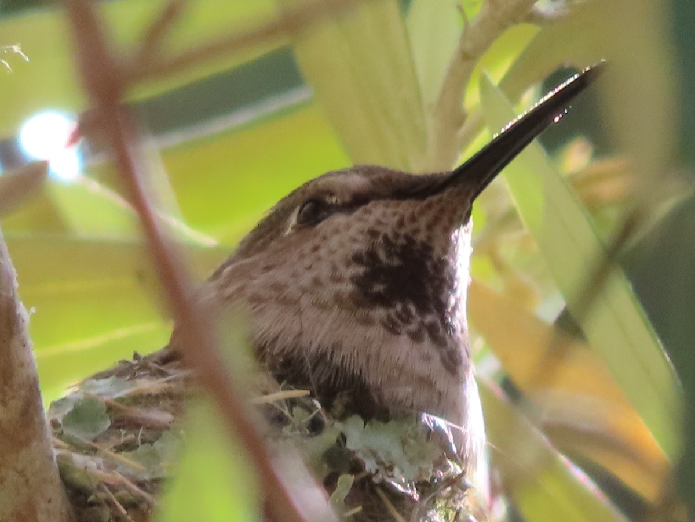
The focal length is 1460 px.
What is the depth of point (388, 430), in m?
0.118
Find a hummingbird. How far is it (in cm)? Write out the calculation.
Position in the image: (375, 283)
Endpoints: (288, 380), (590, 67)
Size in pixels = √((590 - 288)² + (380 - 67)²) = 435 px
Actual size ≈ 3.9 cm
Depth = focal length × actual size / size in pixels = 1460 × 3.9 / 435 = 13.1 cm
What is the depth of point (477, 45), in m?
0.132
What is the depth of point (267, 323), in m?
0.128
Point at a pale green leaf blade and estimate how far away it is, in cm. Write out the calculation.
Position in the image: (573, 271)
Endpoints: (480, 84), (675, 452)
Size in pixels = √((675 - 480)² + (452 - 84)²) = 416 px
Actual size ≈ 3.6 cm
Depth = focal length × actual size / size in pixels = 1460 × 3.6 / 416 = 12.6 cm
